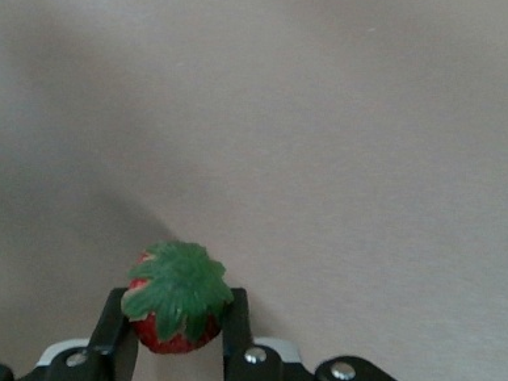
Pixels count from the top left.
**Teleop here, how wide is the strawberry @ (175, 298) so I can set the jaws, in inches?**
Just about 1.2 inches.

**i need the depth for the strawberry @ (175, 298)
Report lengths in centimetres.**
Approximately 13.8 centimetres.

